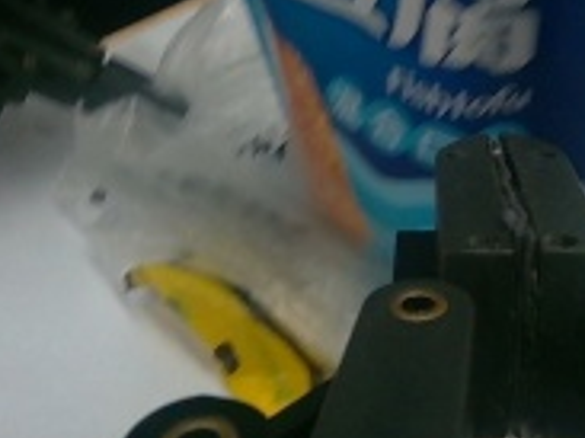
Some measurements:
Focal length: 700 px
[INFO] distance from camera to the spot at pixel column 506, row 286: 7.7 centimetres
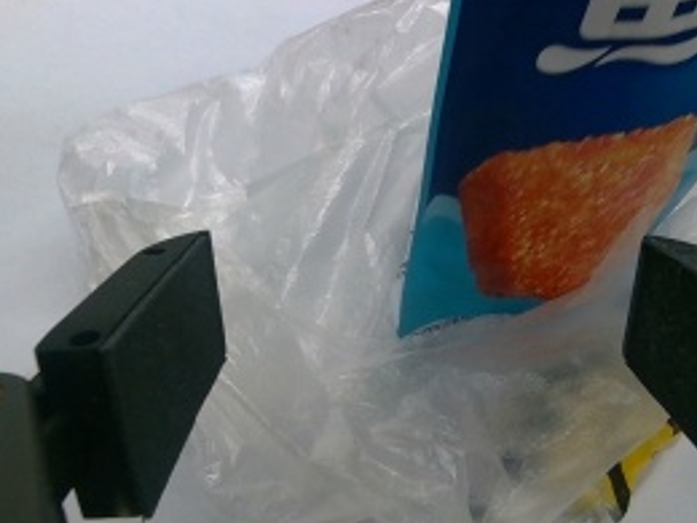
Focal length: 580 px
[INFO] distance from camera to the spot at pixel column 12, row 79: 31.0 centimetres
